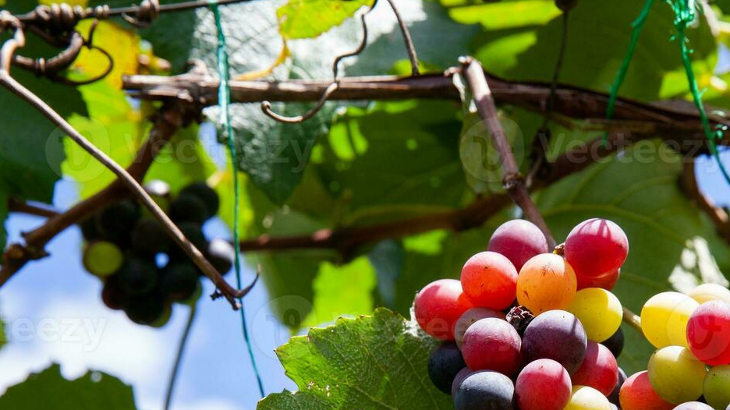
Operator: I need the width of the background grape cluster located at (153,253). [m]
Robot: 0.066 m
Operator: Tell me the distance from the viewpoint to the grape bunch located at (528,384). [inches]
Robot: 17.8 in
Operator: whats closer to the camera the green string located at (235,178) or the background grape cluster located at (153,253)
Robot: the green string
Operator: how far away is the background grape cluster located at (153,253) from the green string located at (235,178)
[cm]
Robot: 13.2 cm
